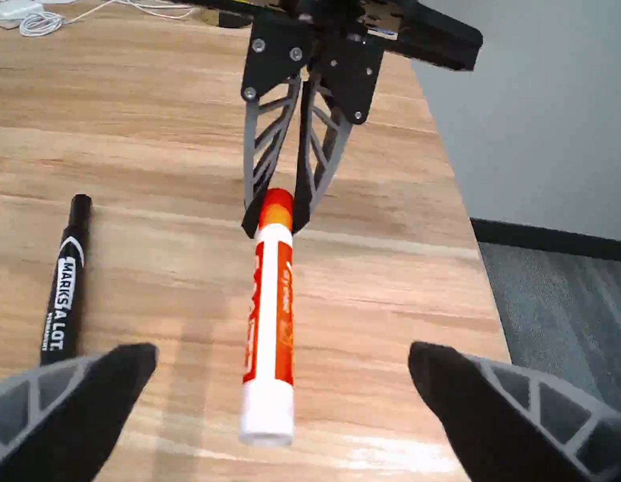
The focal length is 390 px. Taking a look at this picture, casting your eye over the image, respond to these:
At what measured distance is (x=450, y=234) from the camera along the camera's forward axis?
1.090 feet

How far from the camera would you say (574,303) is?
1.388 meters

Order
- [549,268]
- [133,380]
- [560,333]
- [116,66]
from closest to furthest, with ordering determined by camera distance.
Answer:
[133,380]
[116,66]
[560,333]
[549,268]

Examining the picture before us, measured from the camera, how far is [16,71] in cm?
42.7

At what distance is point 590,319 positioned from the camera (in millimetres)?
1342

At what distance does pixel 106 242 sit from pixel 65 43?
43.3 centimetres

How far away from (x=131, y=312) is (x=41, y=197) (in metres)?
0.142

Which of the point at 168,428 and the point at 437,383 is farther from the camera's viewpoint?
the point at 168,428

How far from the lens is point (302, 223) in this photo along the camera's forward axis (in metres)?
0.193

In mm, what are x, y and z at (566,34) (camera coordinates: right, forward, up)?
(698, 962, 559)

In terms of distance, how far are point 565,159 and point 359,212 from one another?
1.260 m

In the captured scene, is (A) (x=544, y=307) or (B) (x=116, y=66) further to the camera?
(A) (x=544, y=307)

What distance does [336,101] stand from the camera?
0.530 feet

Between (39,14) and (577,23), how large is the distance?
49.05 inches

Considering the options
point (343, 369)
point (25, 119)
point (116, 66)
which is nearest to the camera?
point (343, 369)

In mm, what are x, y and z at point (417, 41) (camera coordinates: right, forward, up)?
(48, 168, 89)

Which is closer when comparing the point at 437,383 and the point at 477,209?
the point at 437,383

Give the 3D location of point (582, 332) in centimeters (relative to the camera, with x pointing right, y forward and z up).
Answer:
(96.4, 129.3, -31.9)

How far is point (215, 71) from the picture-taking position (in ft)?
1.605

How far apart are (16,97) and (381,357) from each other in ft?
1.527

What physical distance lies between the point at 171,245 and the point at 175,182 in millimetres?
73

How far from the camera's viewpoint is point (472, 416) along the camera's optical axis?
0.274ft

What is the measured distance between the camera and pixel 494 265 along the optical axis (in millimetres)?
1453
